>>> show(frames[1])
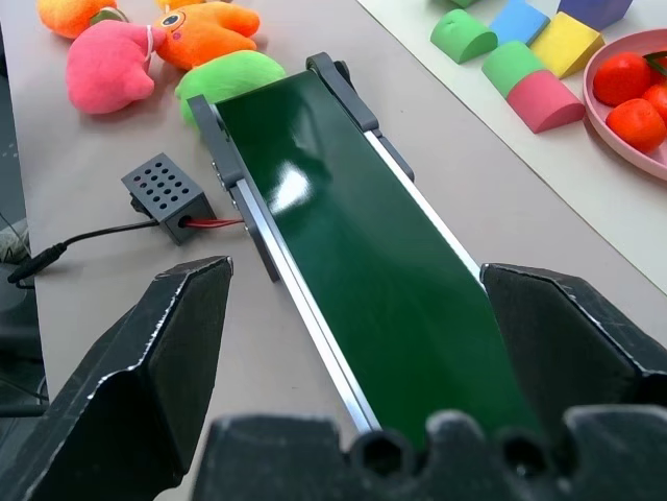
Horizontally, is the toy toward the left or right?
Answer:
left
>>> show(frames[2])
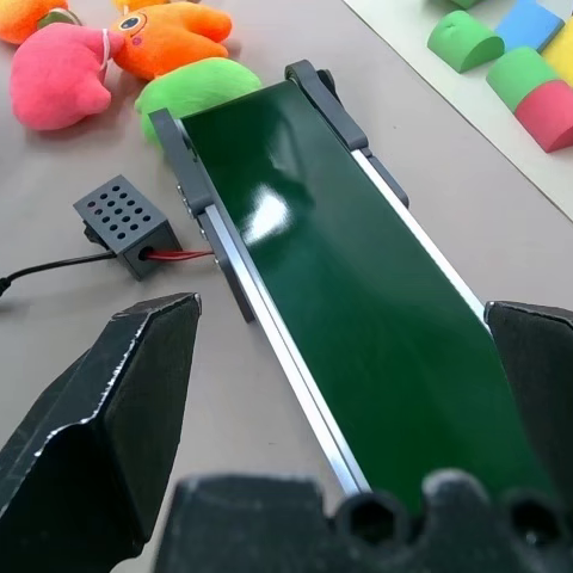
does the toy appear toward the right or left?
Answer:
left
